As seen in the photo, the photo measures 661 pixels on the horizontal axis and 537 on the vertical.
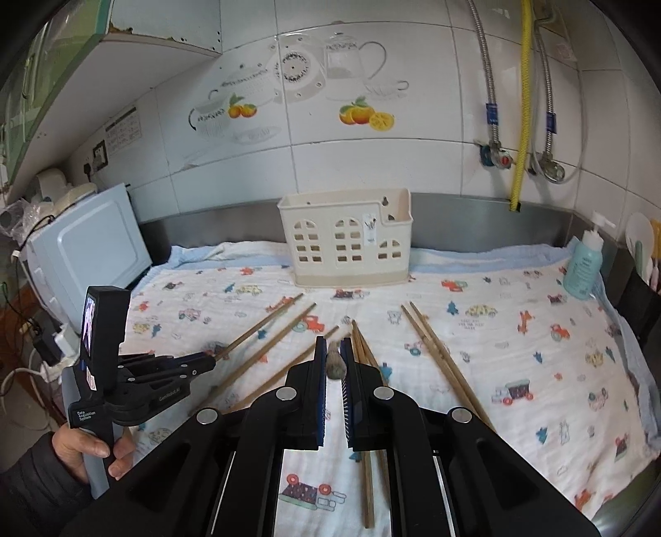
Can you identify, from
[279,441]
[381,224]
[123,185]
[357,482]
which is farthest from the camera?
[123,185]

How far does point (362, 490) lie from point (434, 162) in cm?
50.6

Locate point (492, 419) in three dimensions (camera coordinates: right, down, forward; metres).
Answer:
(0.165, 0.140, 0.192)

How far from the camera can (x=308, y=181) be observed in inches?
18.92

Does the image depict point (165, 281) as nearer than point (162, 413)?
No

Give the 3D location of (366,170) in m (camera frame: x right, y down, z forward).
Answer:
(0.070, -0.211, 0.451)

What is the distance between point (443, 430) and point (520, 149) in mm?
528

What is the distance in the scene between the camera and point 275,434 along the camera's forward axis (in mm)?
61

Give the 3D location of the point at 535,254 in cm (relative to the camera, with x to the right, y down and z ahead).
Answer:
(44.6, -5.8, 41.7)

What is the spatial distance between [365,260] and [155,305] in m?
0.412

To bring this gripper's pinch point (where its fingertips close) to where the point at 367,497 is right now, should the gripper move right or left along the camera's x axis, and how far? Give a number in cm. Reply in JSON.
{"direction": "right", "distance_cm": 3.0}

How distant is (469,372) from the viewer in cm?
24.7

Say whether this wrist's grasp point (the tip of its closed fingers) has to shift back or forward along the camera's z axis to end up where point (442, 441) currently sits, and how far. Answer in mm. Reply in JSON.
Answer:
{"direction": "back", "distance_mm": 66}

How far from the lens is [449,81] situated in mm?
317

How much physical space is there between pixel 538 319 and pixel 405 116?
0.409 metres

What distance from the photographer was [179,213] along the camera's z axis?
56.2 centimetres

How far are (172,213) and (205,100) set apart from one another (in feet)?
1.020

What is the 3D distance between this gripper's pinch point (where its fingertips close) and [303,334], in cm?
21.1

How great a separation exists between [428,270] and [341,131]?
0.301 metres

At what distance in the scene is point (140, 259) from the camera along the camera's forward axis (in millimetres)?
530

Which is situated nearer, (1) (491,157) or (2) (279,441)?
(2) (279,441)

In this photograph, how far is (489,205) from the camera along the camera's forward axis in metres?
0.414

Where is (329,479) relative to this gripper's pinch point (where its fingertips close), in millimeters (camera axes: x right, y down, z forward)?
(-2, 138, 45)

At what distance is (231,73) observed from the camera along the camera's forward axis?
0.358 metres

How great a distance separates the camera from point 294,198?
1.294 feet

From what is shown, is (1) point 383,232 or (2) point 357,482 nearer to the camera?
(2) point 357,482

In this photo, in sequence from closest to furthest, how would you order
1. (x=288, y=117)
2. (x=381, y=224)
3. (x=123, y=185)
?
(x=381, y=224) < (x=288, y=117) < (x=123, y=185)
